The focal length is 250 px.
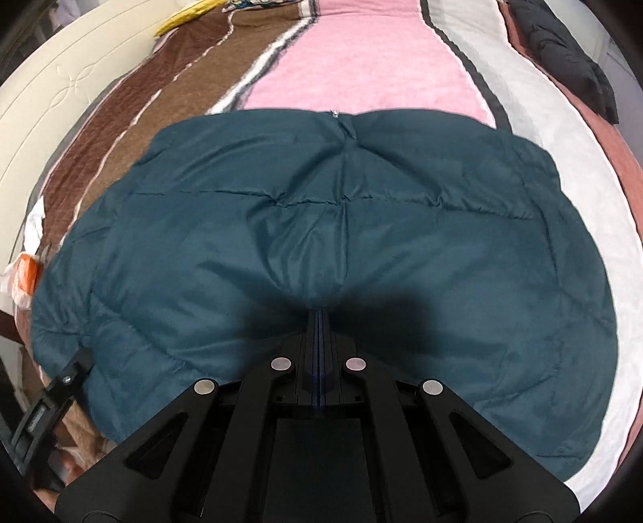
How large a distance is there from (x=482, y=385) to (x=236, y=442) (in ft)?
0.44

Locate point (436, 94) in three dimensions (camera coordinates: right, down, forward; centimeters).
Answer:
(15.7, -21.8, 24.4)

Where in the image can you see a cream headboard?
(60, 93)

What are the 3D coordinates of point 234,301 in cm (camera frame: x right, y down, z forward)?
(-5.0, 2.6, 13.9)

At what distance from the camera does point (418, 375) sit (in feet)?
0.38

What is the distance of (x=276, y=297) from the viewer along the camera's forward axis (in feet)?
0.46

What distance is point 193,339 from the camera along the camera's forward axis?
131 millimetres

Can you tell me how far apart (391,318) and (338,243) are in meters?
0.05

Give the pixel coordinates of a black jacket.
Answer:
(562, 48)

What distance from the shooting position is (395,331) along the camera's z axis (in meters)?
0.13

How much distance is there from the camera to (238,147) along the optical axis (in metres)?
0.19

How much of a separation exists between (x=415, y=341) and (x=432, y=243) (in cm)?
6.1

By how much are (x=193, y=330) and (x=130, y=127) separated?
1.736 feet

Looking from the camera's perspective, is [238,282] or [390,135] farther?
[390,135]

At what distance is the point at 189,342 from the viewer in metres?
0.13

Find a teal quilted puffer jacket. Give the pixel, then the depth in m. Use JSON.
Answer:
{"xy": [321, 241], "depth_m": 0.148}

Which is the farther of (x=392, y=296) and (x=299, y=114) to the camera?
(x=299, y=114)

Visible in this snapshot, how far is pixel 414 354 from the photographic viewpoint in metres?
0.12

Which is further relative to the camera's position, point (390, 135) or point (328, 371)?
point (390, 135)

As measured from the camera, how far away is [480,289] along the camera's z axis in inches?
5.06
